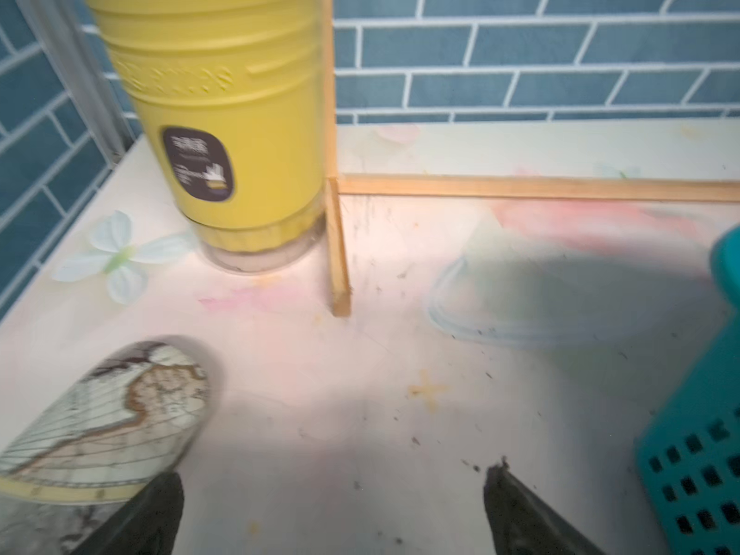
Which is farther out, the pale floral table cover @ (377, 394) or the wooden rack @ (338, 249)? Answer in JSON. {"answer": "wooden rack"}
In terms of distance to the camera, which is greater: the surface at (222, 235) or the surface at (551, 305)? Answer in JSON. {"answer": "surface at (551, 305)"}
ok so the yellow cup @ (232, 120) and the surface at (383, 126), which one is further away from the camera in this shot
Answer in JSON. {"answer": "surface at (383, 126)"}
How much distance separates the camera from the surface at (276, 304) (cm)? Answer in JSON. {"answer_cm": 20.6}
